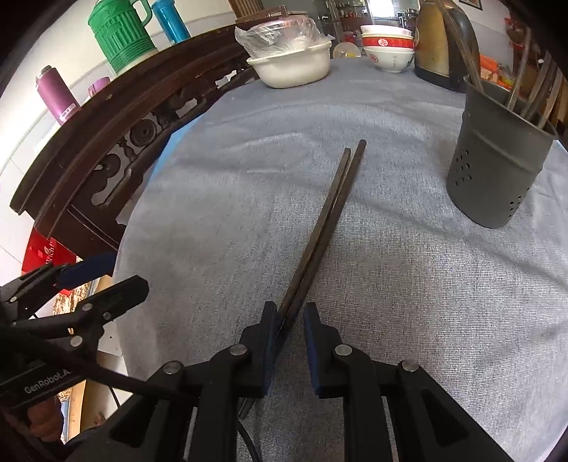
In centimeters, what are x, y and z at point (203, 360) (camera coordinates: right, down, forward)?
(-5.9, 7.7, 13.0)

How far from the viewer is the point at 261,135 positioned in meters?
0.264

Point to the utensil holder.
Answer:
[496,166]

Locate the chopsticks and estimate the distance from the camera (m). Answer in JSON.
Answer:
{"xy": [318, 226], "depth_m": 0.164}

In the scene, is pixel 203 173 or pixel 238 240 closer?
pixel 238 240

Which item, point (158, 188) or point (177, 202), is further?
point (158, 188)

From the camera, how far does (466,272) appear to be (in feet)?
0.373

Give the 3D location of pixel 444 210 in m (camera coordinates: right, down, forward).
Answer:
(0.128, -0.033, 0.142)

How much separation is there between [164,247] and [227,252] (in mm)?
85

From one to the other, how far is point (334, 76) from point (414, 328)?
0.474 meters

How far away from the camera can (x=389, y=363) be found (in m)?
0.107

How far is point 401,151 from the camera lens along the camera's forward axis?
184mm

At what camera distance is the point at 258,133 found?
0.269 m

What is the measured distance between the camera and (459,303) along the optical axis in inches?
4.21

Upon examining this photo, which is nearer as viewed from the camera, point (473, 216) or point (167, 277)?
point (473, 216)

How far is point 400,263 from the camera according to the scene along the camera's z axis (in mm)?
134

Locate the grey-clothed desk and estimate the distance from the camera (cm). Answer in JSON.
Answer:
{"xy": [408, 301], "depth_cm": 12.0}

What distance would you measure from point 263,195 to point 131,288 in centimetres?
13.8

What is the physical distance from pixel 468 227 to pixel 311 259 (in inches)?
5.15

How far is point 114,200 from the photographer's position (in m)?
0.317
